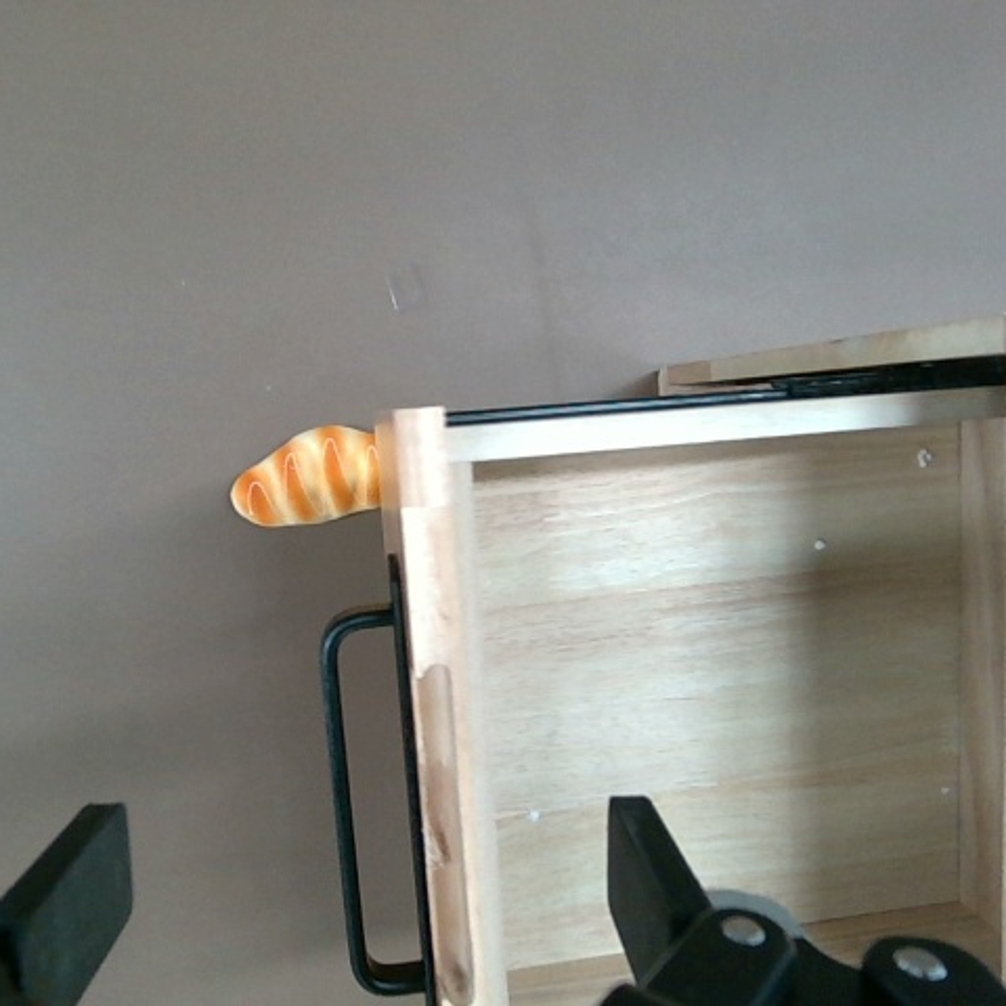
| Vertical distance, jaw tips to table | 16.8 in |
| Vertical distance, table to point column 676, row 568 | 8.3 in |
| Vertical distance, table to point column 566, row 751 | 8.3 in |
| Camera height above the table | 22.9 in |
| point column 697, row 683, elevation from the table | 8.3 in |
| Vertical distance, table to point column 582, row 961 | 8.3 in |
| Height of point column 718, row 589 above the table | 8.3 in |
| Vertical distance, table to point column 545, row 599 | 8.3 in |
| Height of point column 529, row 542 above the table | 8.4 in |
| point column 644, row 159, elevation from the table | 0.0 in |
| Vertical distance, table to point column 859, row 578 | 8.3 in |
